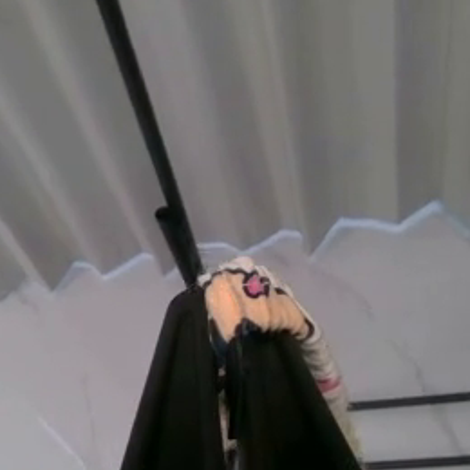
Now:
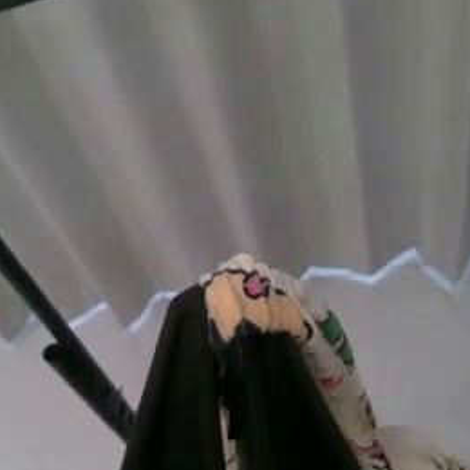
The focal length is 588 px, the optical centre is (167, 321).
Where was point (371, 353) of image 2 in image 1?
[400, 292]
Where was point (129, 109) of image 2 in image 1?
[193, 51]
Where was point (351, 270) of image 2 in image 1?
[379, 220]
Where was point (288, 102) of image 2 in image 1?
[336, 49]
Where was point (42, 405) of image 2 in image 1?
[87, 345]
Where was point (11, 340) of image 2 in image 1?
[54, 289]
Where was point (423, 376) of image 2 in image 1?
[450, 311]
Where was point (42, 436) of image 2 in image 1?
[88, 372]
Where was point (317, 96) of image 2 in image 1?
[363, 43]
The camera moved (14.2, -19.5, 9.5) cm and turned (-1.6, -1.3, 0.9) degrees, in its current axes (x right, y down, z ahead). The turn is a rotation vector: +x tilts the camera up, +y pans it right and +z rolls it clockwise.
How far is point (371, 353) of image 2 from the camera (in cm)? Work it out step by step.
Match in image 1: (400, 292)
Lens distortion: small
Without the rotation = (400, 292) rotated by (1.6, 1.3, -0.9) degrees = (415, 271)
Shift in y = 271 - 353 = -82 px
Pixels from centre = 271 - 321 = -50 px
Depth = (focal length · move down - pixels from centre · move ahead) / shift = (588 · (-19.5) - (-50) · 9.5) / (-82) = (-11466 - (-475)) / (-82) = -10991 / (-82) = 134.0 cm
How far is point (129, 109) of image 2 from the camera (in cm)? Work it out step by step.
Match in image 1: (193, 51)
Lens distortion: small
Without the rotation = (193, 51) rotated by (1.6, 1.3, -0.9) degrees = (202, 30)
Shift in y = 30 - 109 = -79 px
Pixels from centre = 30 - 321 = -291 px
Depth = (focal length · move down - pixels from centre · move ahead) / shift = (588 · (-19.5) - (-291) · 9.5) / (-79) = (-11466 - (-2764.5)) / (-79) = -8701.5 / (-79) = 110.1 cm
